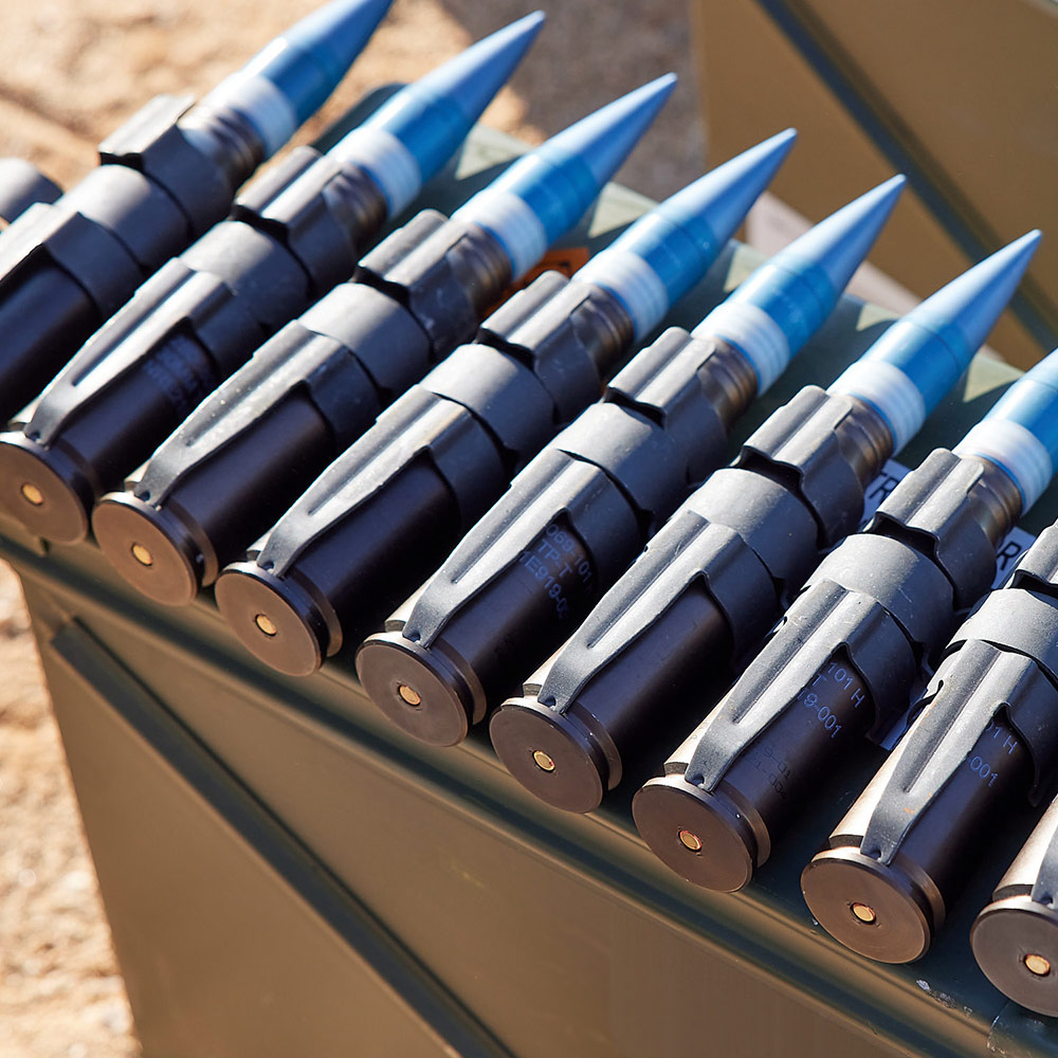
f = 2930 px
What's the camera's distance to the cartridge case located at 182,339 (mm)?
782 mm.
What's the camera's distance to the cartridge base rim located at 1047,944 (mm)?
652 mm.
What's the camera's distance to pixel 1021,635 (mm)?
696 mm.
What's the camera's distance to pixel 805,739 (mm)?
692 mm.
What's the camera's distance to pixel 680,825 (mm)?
686 mm.
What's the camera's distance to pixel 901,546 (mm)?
716 mm.
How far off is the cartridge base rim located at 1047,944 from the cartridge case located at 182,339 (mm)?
Looks like 295 mm.
